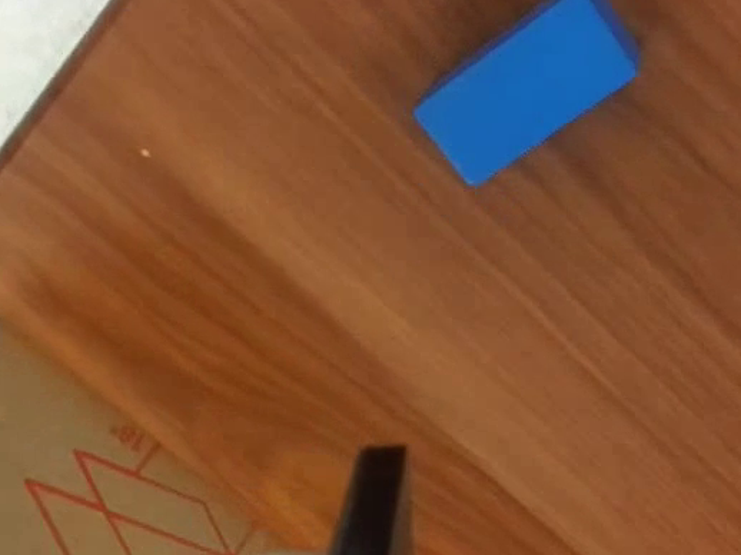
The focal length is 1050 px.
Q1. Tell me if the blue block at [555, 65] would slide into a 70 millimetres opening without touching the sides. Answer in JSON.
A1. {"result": true}

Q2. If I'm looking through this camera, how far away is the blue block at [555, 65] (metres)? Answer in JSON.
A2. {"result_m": 0.288}

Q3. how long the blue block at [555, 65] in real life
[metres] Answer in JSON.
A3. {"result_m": 0.061}

